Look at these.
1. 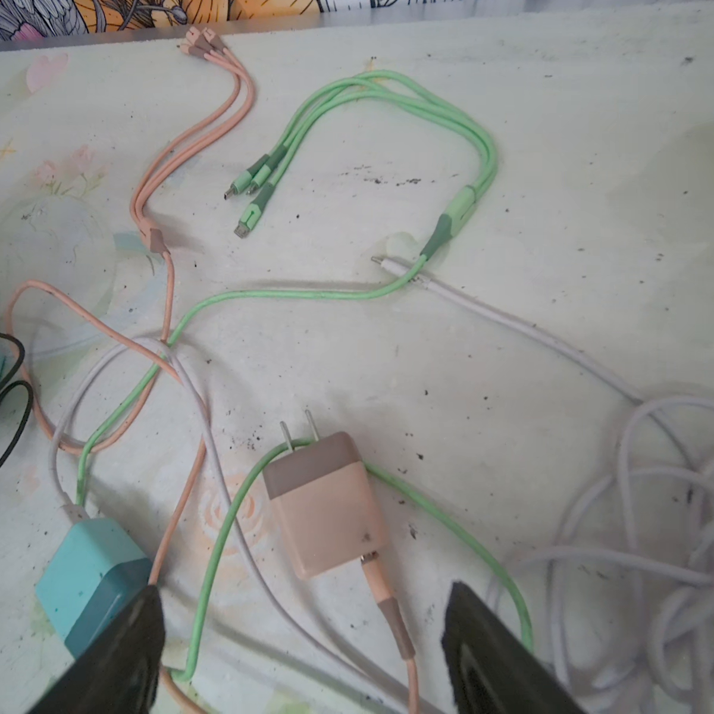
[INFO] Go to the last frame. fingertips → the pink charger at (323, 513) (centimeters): 6.7
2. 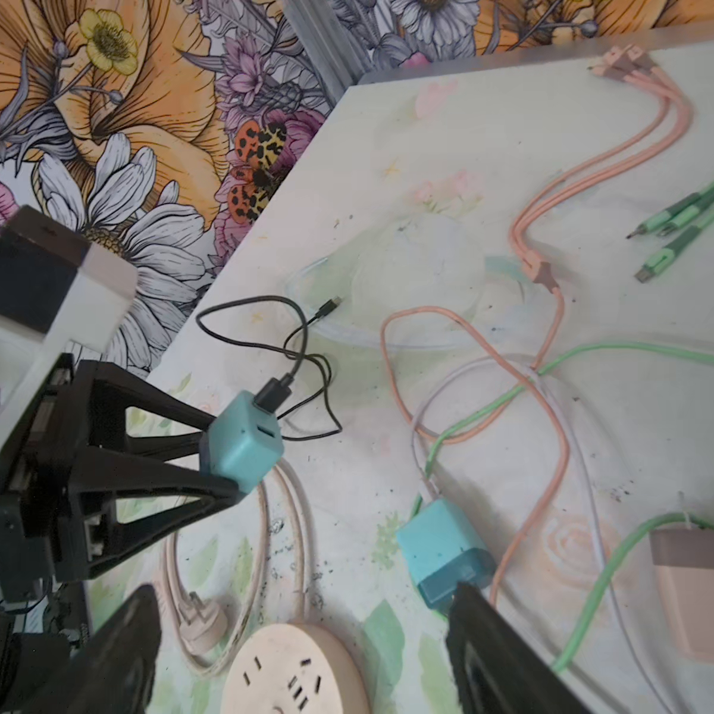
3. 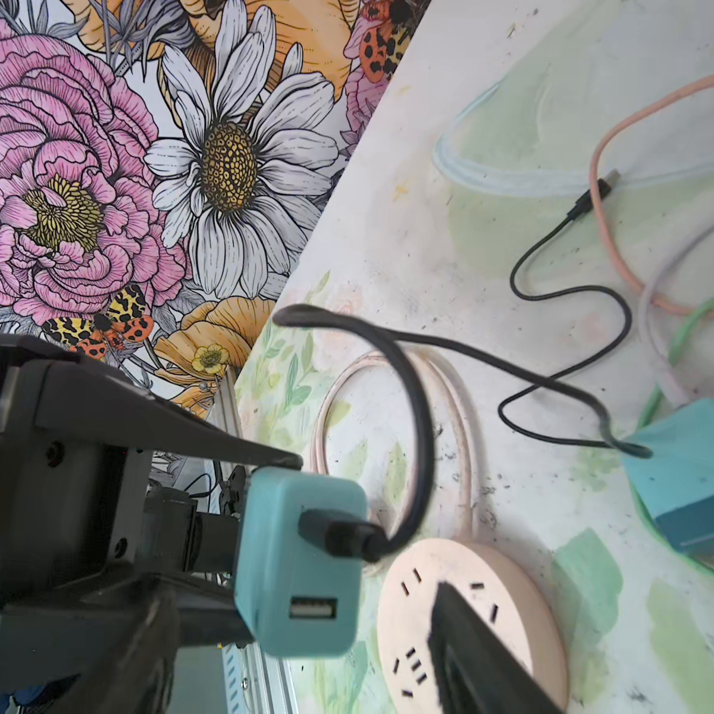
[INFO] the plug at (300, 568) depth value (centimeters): 9.5
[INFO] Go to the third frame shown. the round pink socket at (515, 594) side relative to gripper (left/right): right
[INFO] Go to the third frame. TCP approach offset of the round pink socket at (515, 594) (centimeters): 6.8
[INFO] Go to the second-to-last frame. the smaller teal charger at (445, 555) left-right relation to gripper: right
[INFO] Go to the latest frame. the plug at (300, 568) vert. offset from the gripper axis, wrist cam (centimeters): up: 0.6
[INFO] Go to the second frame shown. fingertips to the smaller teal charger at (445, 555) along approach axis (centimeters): 9.4
